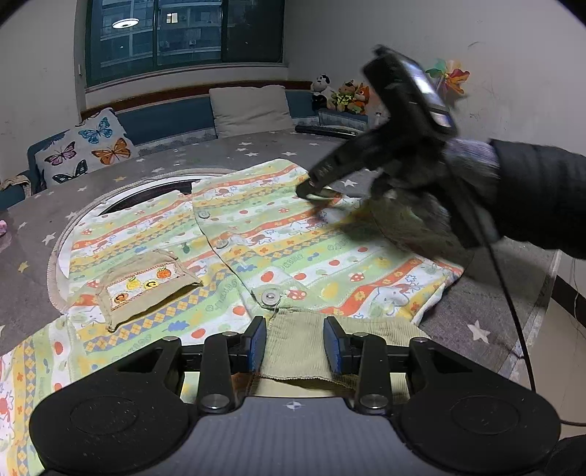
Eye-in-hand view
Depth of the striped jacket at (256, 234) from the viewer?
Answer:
I'd say 10.4 in.
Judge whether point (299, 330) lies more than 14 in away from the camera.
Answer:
No
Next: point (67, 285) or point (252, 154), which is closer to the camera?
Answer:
It looks like point (67, 285) is nearer.
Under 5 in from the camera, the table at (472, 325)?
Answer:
No
